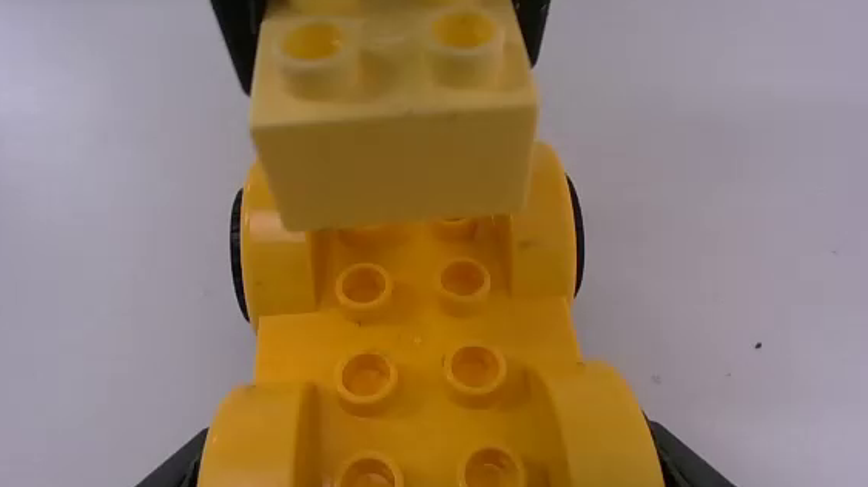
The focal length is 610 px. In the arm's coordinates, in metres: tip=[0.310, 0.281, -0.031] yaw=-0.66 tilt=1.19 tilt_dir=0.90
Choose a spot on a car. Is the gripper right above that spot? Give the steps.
Car: at (418, 332)
Where the gripper would land: (434, 459)
Gap right in the picture ≈ -0.002 m
Gap up in the picture ≈ 0.016 m
Picture right, in the arm's axes = (cos(yaw), sin(yaw)) = (cos(-0.66), sin(-0.66)) = (0.790, -0.613)
Picture up, in the arm's axes = (-sin(yaw), cos(yaw)) = (0.613, 0.790)
Move = gap right × picture right + gap up × picture up = -0.002 × (0.790, -0.613) + 0.016 × (0.613, 0.790) = (0.008, 0.014) m
New position = tip + move = (0.310, 0.281) + (0.008, 0.014) = (0.318, 0.295) m
Distance to move = √(0.008² + 0.014²) = 0.016 m
Lined up (within 0.02 m)? 0.016 < 0.02, so yes
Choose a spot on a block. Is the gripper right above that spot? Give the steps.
Block: at (398, 156)
Where the gripper would land: (434, 459)
Gap right in the picture ≈ -0.005 m
Gap up in the picture ≈ 0.018 m
Picture right, in the arm's axes = (cos(yaw), sin(yaw)) = (cos(-0.66), sin(-0.66)) = (0.790, -0.613)
Picture up, in the arm's axes = (-sin(yaw), cos(yaw)) = (0.613, 0.790)
Move = gap right × picture right + gap up × picture up = -0.005 × (0.790, -0.613) + 0.018 × (0.613, 0.790) = (0.007, 0.017) m
New position = tip + move = (0.310, 0.281) + (0.007, 0.017) = (0.317, 0.298) m
Distance to move = √(0.007² + 0.017²) = 0.018 m
Lined up (within 0.02 m)? 0.018 < 0.02, so yes
